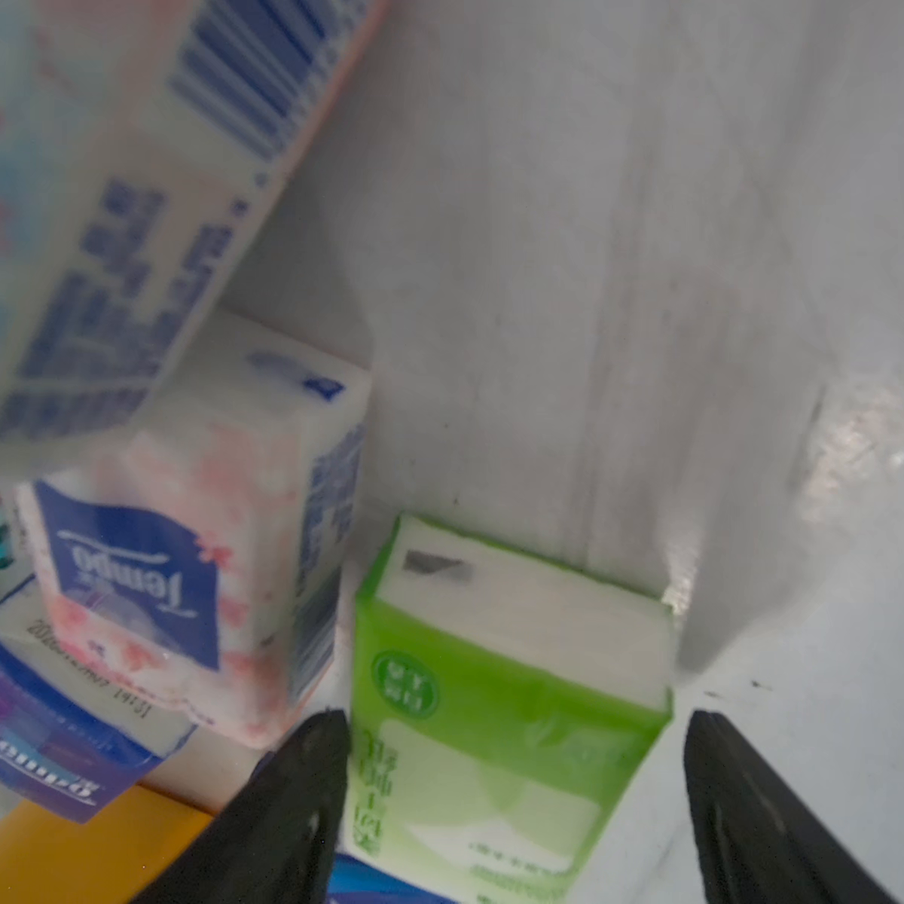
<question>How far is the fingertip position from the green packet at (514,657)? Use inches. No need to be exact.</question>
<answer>1 in.</answer>
